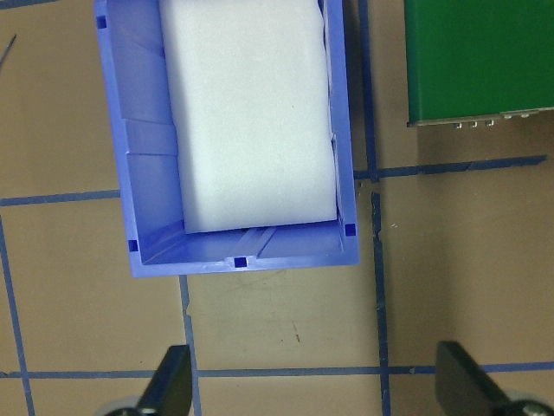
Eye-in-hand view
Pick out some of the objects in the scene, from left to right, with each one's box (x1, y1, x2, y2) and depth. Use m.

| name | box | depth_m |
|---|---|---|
| blue plastic bin | [95, 0, 359, 277] | 0.368 |
| white foam sheet | [160, 0, 337, 233] | 0.428 |
| green box | [405, 0, 554, 126] | 0.360 |

